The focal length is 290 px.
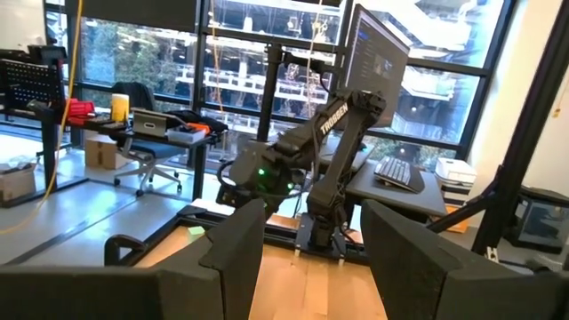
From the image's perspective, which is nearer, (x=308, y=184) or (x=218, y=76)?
(x=308, y=184)

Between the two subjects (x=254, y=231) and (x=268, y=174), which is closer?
(x=254, y=231)

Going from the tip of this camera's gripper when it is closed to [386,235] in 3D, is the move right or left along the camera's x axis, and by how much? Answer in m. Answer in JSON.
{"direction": "right", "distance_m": 0.018}

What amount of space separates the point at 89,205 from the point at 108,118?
2.764 ft

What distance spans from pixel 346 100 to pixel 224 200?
13.01 inches

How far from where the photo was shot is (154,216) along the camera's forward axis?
246.6 cm

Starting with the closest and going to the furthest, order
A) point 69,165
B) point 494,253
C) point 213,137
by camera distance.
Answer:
point 494,253 → point 213,137 → point 69,165

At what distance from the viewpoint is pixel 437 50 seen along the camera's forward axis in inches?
126.47

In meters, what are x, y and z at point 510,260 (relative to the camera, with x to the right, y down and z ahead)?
(2.094, 0.913, 2.662)

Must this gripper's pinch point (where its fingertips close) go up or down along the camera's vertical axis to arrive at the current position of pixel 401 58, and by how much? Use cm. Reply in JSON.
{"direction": "up", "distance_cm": 46.4}

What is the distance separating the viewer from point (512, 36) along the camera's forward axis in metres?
2.855

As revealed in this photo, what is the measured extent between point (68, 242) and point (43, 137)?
0.962 m

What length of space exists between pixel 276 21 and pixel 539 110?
318.0cm

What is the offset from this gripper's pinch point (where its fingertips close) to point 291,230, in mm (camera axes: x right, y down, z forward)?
(0, 163, 662)

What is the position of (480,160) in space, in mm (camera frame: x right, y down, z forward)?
(2052, -23, 3025)

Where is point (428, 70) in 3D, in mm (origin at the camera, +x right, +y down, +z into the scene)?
(1622, -1060, 3289)

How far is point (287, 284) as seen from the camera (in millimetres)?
583

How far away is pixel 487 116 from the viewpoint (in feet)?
9.926

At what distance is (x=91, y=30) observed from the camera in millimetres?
3466

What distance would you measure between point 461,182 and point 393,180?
243.9 cm

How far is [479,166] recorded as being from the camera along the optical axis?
3036 mm

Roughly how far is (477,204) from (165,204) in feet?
8.611

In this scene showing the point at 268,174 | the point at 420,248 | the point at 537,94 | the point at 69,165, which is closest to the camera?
the point at 420,248

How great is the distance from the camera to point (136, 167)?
10.510ft

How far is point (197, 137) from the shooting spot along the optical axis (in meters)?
2.027

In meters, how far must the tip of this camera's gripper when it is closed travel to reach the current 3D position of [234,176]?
0.428

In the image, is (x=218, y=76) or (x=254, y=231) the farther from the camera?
(x=218, y=76)
